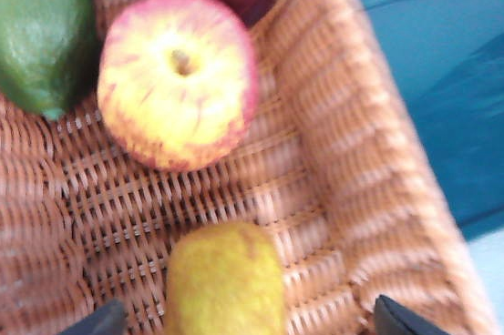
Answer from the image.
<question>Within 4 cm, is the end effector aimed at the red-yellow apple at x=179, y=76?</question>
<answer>no</answer>
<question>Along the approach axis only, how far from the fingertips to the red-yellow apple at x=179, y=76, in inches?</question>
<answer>approximately 3 in</answer>
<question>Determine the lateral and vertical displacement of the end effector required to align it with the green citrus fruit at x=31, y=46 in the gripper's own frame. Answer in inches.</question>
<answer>left: 4 in; up: 3 in</answer>
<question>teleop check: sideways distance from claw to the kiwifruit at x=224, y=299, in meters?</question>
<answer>left: 0.01 m</answer>
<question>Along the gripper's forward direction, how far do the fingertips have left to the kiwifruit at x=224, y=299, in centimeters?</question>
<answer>approximately 4 cm</answer>
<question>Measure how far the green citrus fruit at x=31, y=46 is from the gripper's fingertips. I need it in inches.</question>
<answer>approximately 6 in</answer>
